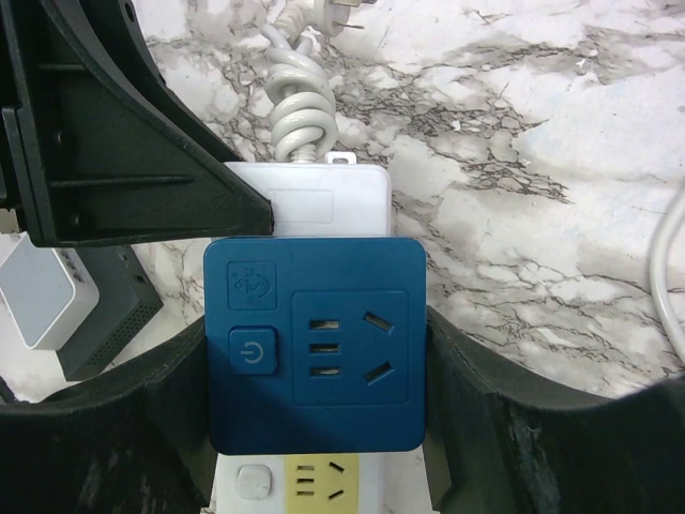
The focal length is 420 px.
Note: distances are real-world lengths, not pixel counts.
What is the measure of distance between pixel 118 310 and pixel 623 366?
359 millimetres

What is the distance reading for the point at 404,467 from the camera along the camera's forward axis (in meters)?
0.257

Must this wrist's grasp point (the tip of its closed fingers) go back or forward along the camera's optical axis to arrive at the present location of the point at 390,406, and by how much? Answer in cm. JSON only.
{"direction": "back", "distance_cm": 3.8}

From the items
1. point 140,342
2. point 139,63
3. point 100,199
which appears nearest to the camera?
point 100,199

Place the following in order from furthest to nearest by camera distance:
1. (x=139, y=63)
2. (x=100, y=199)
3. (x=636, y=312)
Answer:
1. (x=636, y=312)
2. (x=139, y=63)
3. (x=100, y=199)

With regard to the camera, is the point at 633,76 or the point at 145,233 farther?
the point at 633,76

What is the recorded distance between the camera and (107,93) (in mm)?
149

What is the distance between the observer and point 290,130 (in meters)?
0.186

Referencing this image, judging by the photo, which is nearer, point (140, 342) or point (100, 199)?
point (100, 199)

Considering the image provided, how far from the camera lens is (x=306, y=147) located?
189 millimetres

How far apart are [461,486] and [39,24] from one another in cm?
18.7

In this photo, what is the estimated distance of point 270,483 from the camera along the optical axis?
0.192m

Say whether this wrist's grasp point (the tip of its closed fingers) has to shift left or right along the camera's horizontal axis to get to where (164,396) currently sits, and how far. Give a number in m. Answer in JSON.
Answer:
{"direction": "left", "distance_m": 0.031}

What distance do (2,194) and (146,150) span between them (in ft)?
0.162

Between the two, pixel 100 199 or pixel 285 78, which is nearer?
pixel 100 199

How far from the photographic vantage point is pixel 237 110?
0.379 m

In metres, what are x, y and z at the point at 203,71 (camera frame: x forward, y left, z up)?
(0.409, 0.139, 0.185)

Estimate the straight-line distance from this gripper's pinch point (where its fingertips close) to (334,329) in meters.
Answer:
0.038

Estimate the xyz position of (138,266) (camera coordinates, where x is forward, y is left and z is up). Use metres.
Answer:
(0.375, 0.186, -0.005)

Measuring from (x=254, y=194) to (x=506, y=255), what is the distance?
168mm

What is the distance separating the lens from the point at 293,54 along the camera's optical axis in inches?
7.49

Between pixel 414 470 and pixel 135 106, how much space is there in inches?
9.53

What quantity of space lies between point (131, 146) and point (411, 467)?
231mm

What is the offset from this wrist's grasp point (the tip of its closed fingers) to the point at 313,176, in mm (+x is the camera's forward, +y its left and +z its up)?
(29, 8, 55)

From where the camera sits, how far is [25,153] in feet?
0.462

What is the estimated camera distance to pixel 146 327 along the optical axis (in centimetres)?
36.2

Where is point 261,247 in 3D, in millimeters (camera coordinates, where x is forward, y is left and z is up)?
(109, 22, 3)
